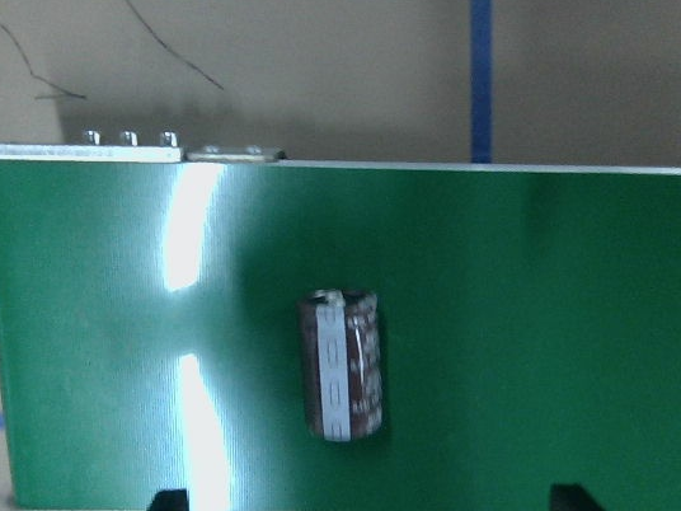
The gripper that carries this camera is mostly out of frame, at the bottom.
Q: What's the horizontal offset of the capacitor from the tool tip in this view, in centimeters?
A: 0.5 cm left to line up with the capacitor.
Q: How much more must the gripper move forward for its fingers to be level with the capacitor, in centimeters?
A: Something like 6.2 cm.
